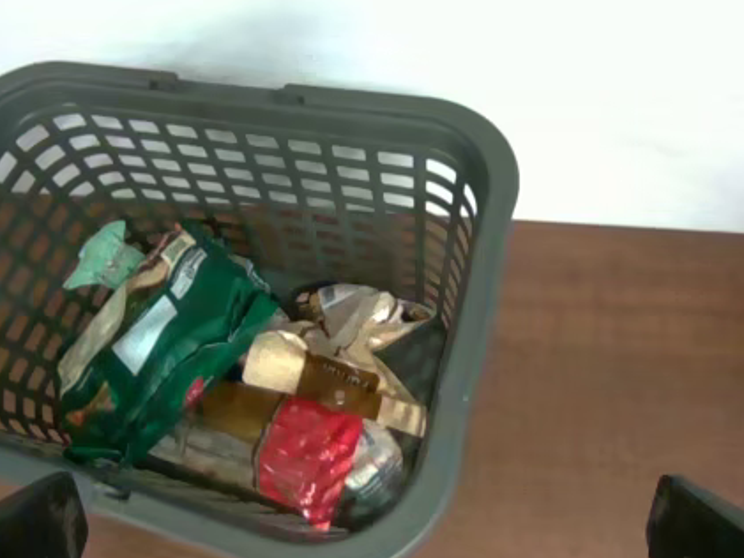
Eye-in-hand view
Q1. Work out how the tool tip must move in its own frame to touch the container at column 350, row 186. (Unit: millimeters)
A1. 17 mm left, 45 mm down and 392 mm forward

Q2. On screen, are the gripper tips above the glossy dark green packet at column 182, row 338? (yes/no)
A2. No

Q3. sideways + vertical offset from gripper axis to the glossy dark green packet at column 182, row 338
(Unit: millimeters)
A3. 144 mm left and 143 mm down

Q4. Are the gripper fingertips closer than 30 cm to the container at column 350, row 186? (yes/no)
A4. No

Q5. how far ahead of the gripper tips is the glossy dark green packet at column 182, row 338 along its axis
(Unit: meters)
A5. 0.313 m

